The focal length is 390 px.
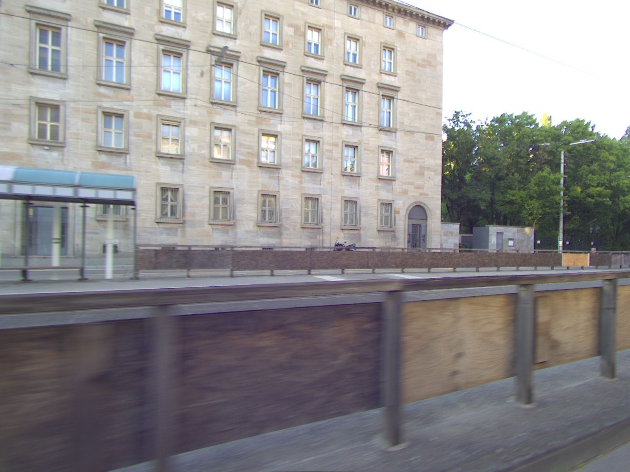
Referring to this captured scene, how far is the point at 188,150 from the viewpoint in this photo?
25675mm

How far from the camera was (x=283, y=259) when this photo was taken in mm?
14041

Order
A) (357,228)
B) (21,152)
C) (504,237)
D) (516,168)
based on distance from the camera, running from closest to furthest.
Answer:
(21,152) → (357,228) → (504,237) → (516,168)

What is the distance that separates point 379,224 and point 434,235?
5862mm

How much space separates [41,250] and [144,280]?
16.0 metres

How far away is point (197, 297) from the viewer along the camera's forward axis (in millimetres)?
9481

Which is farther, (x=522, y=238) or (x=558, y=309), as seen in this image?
(x=522, y=238)

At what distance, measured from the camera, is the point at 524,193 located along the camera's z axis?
40.8m

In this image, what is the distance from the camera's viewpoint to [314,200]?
29778mm

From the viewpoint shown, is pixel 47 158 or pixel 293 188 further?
pixel 293 188

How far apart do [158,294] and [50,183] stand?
4008 mm

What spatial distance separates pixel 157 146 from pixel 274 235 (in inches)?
377

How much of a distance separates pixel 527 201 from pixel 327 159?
71.0 feet

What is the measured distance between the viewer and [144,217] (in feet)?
80.7

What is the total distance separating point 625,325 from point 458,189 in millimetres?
38921

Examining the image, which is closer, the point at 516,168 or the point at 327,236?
the point at 327,236

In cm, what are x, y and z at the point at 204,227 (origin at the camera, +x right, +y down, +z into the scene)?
(-747, -58, 2614)

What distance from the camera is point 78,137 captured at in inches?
910

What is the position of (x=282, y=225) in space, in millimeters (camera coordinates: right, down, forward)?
(-2414, -758, 28413)

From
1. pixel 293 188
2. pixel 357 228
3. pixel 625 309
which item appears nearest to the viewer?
pixel 625 309

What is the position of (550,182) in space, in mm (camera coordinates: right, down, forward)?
(22997, -5015, 37942)

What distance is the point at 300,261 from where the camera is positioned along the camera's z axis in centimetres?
1431

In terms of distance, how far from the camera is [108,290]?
372 inches
